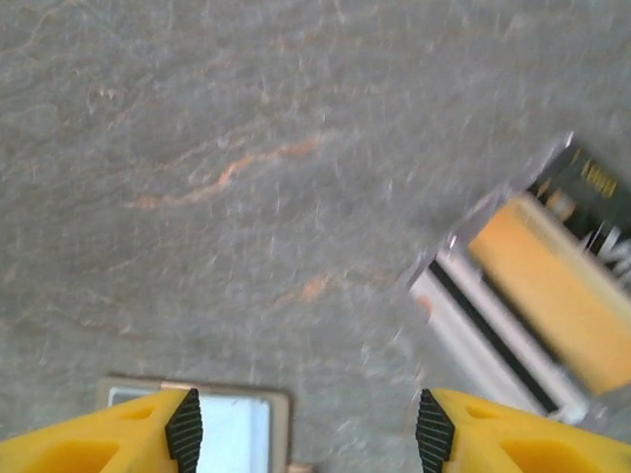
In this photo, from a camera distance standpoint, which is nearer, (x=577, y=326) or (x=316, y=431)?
(x=577, y=326)

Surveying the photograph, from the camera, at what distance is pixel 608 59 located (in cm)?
26.0

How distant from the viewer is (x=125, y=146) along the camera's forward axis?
395mm

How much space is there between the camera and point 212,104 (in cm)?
36.7

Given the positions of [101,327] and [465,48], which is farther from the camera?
[101,327]

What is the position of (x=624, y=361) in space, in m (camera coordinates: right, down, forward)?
(0.123, 0.050, 0.183)

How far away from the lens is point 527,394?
0.205 metres

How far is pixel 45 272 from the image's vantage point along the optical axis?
40.0 centimetres

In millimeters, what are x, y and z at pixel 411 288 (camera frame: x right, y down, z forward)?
(52, 29, 253)

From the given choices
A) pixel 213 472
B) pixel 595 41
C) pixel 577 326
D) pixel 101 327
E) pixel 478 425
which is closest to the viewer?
pixel 478 425

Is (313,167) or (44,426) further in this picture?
(44,426)

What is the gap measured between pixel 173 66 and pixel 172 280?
0.187 m

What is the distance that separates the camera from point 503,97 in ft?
0.913

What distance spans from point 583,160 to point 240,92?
25.0cm

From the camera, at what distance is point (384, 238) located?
0.946ft

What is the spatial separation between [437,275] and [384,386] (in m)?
0.080

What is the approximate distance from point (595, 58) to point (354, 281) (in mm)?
189

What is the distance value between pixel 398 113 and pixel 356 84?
0.040m

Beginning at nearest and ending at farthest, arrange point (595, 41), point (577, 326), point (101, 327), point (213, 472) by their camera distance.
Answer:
point (577, 326), point (595, 41), point (213, 472), point (101, 327)

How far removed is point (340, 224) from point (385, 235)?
0.031 m

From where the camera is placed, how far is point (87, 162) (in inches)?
16.12

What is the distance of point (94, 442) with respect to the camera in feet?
0.230

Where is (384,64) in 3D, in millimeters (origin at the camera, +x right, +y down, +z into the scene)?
(47, -118, 314)
